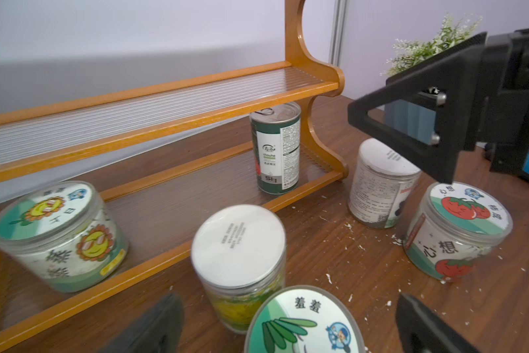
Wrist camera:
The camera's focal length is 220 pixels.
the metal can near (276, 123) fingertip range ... 22.2 cm.
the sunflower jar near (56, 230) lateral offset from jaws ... 21.5 cm left.
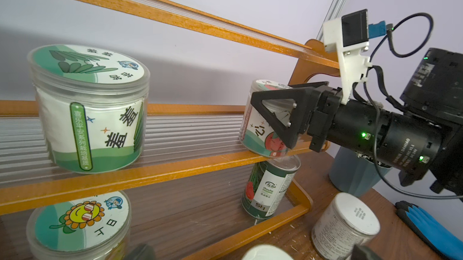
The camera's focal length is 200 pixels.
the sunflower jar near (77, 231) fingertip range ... 19.6 cm.
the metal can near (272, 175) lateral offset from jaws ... 3.8 cm right.
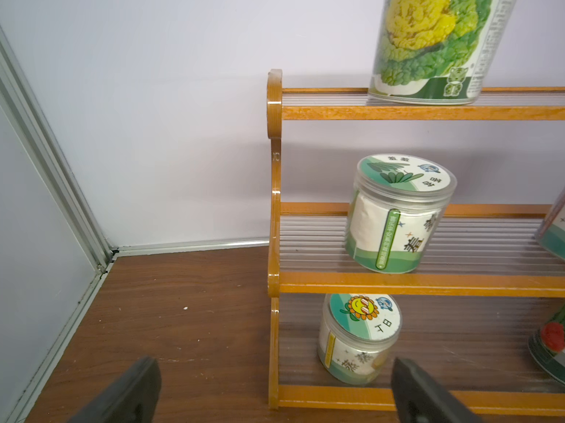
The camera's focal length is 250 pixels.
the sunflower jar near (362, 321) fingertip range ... 19.6 cm.
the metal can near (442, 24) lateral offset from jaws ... 10.9 cm right.
